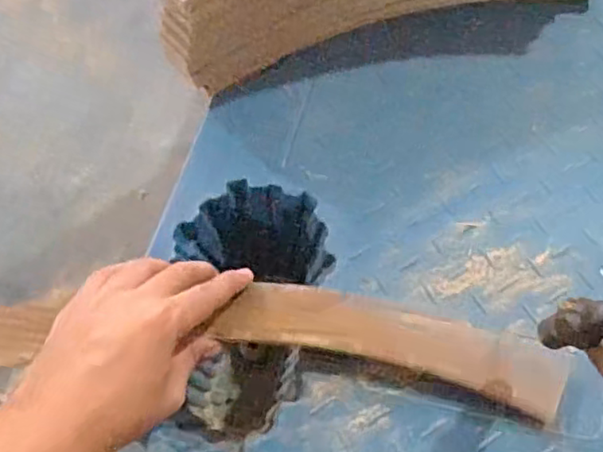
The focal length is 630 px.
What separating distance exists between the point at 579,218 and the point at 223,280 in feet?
1.039

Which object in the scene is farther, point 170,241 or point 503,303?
point 170,241

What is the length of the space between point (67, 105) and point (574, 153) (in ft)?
2.026

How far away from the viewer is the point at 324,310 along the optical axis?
1.639ft

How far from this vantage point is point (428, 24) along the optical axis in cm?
66.2

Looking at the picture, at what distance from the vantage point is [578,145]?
58.0cm

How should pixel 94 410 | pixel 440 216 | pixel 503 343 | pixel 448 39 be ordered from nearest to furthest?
pixel 94 410 < pixel 503 343 < pixel 440 216 < pixel 448 39

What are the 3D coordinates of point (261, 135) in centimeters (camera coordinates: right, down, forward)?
(-3.7, -8.7, 61.4)

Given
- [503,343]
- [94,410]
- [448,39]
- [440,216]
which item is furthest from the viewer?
[448,39]

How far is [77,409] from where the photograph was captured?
39.6 centimetres

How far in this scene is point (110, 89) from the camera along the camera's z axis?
0.852 m

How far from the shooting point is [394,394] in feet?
1.623

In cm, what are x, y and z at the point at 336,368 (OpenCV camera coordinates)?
(2.9, 11.2, 50.6)

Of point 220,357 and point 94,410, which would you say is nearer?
point 94,410

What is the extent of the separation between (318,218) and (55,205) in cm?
34.0

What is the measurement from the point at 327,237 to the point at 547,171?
0.216 metres

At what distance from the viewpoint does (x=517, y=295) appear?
0.521 m

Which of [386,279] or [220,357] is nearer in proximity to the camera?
[386,279]

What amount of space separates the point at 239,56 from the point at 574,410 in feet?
1.377

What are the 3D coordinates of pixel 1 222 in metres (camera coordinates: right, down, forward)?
(-0.328, -0.006, 0.750)

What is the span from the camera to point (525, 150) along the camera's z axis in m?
0.583

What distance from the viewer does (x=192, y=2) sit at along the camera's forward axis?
0.508m

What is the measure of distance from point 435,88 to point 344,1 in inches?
4.90
